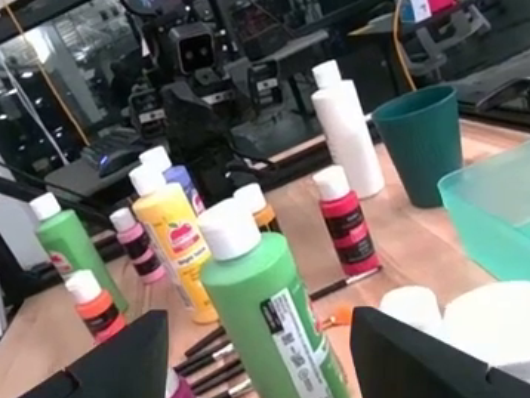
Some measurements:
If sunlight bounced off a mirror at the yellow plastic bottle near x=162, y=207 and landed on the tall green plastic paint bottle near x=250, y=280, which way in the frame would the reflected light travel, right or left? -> right
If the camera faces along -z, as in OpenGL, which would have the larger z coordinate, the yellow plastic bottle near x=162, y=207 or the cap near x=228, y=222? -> the cap
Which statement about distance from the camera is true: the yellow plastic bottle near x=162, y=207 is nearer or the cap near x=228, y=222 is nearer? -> the cap is nearer
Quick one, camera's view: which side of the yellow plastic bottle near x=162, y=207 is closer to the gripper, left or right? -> right
